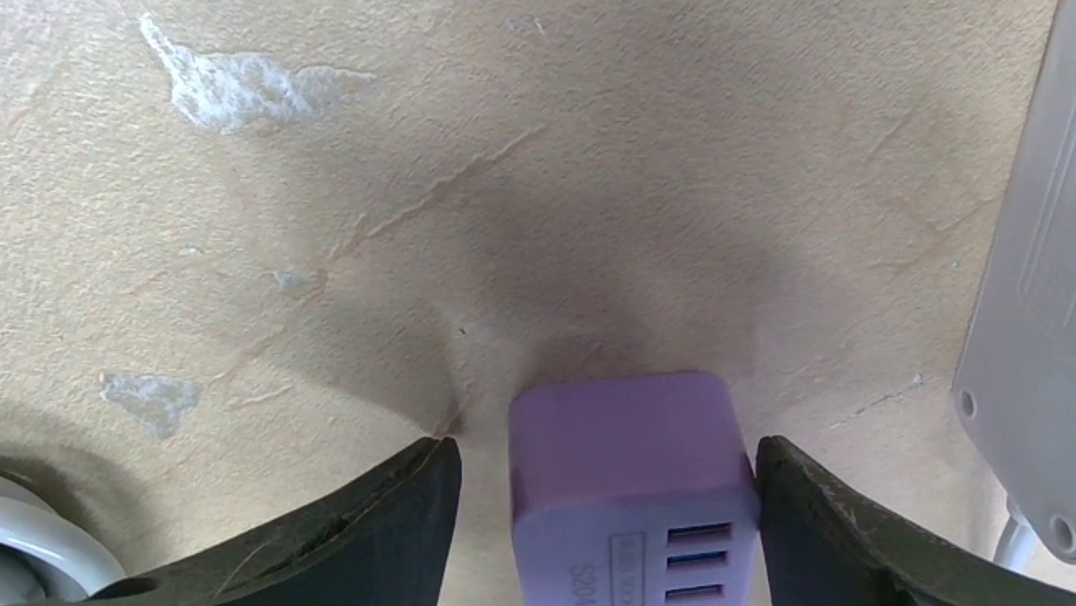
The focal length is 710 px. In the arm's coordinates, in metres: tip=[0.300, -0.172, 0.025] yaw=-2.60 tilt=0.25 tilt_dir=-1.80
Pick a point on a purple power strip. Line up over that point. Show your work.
Purple power strip: at (634, 502)
Going straight down, the gripper lands at: (605, 451)
Gap right in the image ≈ 0.004 m
Gap up in the image ≈ 0.006 m (measured in the arm's xy plane; from this camera angle, the point appears below the landing spot)
Image right, in the arm's axes = (cos(yaw), sin(yaw)) = (cos(-2.60), sin(-2.60)) = (-0.857, -0.516)
Image up, in the arm's axes = (-sin(yaw), cos(yaw)) = (0.516, -0.857)
Move = gap right × image right + gap up × image up = 0.004 × (-0.857, -0.516) + 0.006 × (0.516, -0.857) = (0.000, -0.007) m
New position = tip + move = (0.300, -0.172) + (0.000, -0.007) = (0.300, -0.179) m
Length of the move = √(0.000² + (-0.007)²) = 0.007 m
Lined up to begin with (within 0.02 m)? 0.007 < 0.02, so yes
